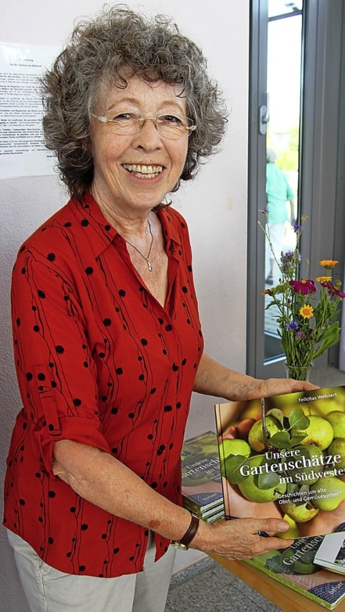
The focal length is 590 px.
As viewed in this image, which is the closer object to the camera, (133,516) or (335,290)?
(133,516)

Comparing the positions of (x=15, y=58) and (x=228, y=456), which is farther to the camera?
(x=15, y=58)

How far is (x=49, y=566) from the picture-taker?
1.06m

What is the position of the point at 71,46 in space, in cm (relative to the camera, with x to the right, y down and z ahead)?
(-17, -45, 102)

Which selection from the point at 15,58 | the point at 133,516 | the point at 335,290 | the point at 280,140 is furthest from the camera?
the point at 280,140

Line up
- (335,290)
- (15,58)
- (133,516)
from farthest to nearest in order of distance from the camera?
(335,290), (15,58), (133,516)

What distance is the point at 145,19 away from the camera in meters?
1.08

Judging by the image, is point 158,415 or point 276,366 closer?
point 158,415

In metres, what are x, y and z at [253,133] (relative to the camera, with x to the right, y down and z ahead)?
(0.28, -0.59, 2.04)

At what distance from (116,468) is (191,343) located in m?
0.30

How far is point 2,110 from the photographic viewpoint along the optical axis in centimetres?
137

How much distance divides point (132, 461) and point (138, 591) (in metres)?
0.40

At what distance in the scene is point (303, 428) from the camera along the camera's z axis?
3.63 feet

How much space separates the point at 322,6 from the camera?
2.29m

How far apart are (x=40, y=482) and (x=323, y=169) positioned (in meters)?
1.90

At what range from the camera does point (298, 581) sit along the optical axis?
3.72 feet

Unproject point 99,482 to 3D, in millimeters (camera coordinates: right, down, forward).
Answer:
(-114, 274, 921)

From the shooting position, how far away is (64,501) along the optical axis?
1.03m

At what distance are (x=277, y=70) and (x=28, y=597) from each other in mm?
1869

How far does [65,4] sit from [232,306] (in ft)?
3.52

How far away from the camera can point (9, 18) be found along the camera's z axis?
53.4 inches

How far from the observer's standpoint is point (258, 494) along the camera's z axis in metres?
1.09

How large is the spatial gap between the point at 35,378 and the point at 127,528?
37 cm
